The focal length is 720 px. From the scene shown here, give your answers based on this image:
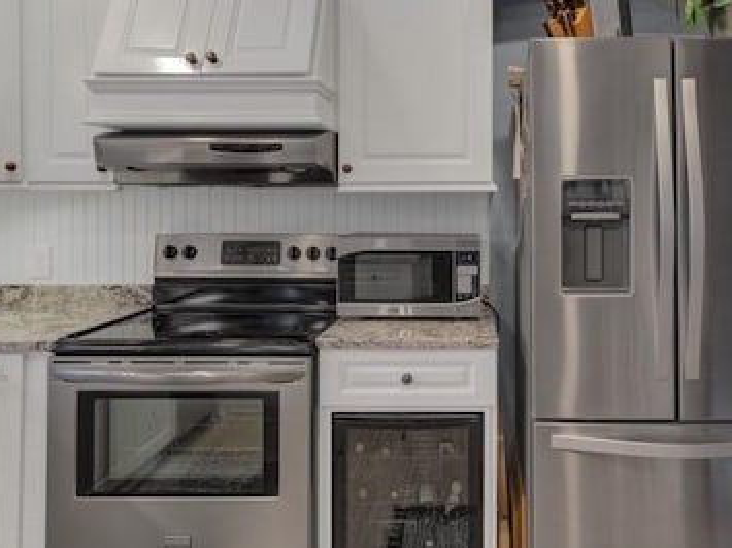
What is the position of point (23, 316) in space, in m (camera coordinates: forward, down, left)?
(2.85, 0.14, 1.22)

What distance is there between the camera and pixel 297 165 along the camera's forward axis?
2.40 metres

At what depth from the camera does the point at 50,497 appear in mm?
2308

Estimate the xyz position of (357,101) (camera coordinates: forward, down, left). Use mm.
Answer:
(2477, -597, 24)

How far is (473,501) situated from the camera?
2.23 metres

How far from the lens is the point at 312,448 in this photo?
2236 mm

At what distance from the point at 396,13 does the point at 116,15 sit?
0.92m

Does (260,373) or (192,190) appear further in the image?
(192,190)

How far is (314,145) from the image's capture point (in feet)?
7.75

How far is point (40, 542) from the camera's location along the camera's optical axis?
2422 millimetres

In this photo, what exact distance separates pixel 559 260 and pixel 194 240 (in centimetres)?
142

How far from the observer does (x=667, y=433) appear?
1923 millimetres

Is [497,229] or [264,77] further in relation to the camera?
[497,229]

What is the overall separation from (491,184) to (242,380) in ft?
3.40

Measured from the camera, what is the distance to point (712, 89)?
1.82 meters

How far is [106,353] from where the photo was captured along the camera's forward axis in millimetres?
2264

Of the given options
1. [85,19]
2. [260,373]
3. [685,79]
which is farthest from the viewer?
[85,19]

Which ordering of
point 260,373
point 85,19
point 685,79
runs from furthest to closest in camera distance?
point 85,19 > point 260,373 > point 685,79

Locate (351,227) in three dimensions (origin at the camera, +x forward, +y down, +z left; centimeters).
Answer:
(281, -18, 5)

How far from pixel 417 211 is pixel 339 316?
0.53m

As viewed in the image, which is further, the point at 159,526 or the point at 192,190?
the point at 192,190

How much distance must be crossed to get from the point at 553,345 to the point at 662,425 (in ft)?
1.22

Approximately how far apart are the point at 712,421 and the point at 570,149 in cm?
85
